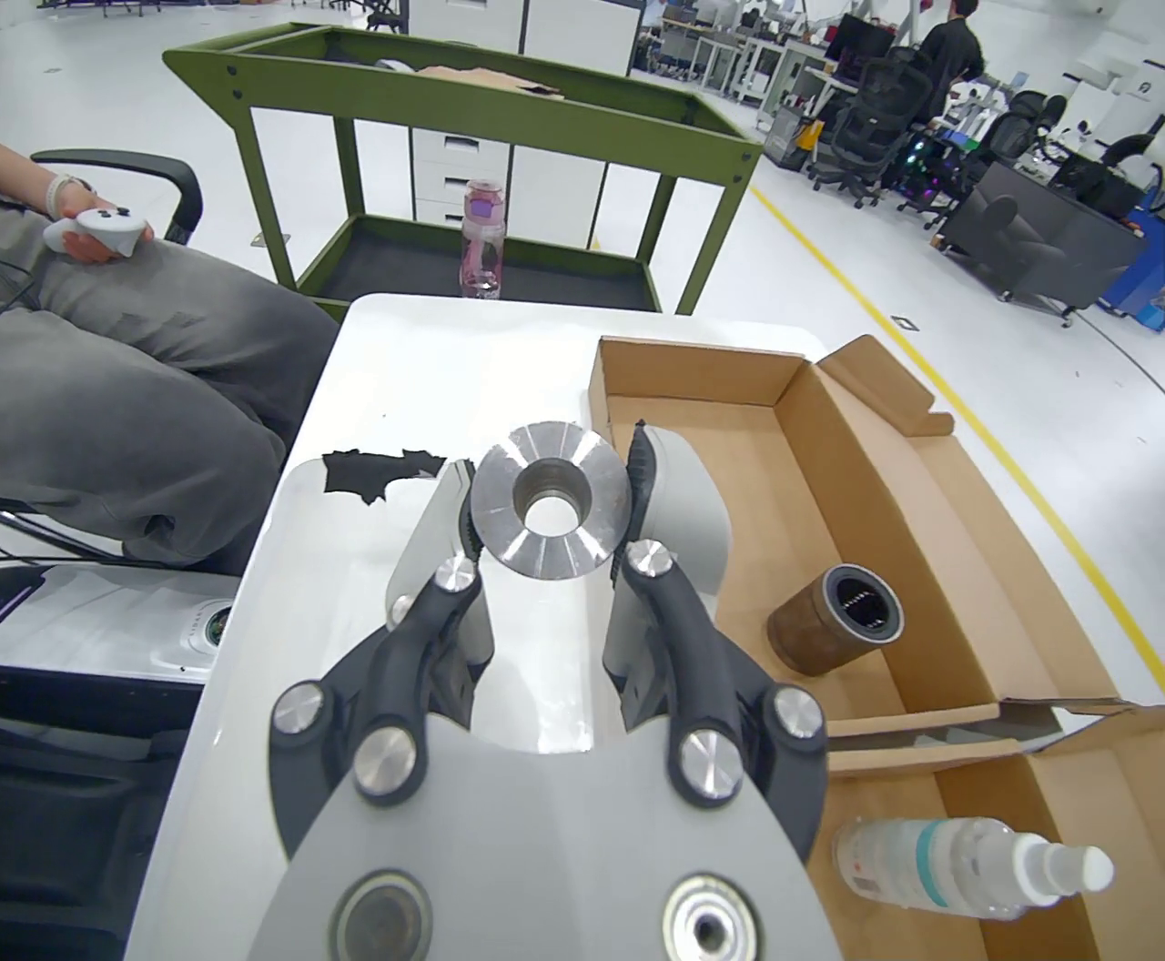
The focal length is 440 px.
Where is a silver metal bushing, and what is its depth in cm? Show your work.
Pixel: (552, 459)
Endpoints: (471, 500), (630, 500)
Apparent size = 630 - 471 = 159 px
Real size ~ 4.0 cm
Depth = focal length * real size / apparent size = 440 * 4.0 / 159 = 11.1 cm
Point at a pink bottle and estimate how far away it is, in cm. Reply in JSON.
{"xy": [483, 228], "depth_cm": 73.4}
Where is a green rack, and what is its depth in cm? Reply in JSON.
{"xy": [305, 68], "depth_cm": 45.6}
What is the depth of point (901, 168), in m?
3.72
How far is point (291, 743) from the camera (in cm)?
6.4
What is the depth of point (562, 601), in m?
0.32
